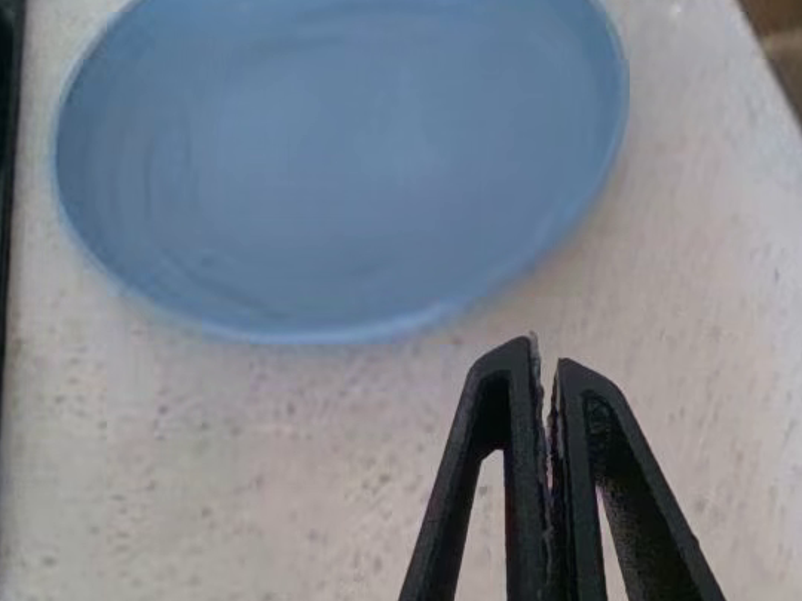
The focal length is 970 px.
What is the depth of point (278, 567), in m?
0.278
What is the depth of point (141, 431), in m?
0.304
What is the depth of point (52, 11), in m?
0.404
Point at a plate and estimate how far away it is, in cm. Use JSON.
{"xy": [339, 120], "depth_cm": 35.8}
